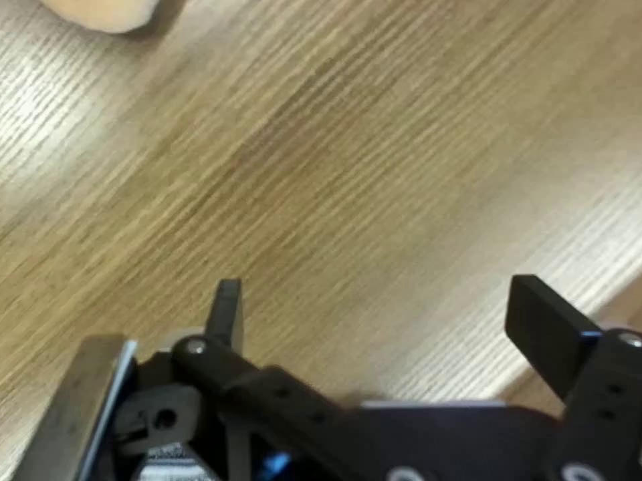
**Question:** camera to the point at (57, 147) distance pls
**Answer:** Approximately 20.5 cm.

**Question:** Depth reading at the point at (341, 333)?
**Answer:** 25.1 cm, roughly.

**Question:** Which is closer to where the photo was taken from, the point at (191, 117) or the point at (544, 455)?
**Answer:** That's the point at (544, 455).

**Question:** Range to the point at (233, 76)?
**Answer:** Roughly 20.9 cm from the viewpoint.

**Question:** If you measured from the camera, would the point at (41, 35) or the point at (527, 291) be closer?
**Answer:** The point at (527, 291) is in front.

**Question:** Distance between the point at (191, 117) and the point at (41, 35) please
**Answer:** Roughly 6.6 cm.

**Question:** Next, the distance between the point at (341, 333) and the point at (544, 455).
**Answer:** 17.8 cm

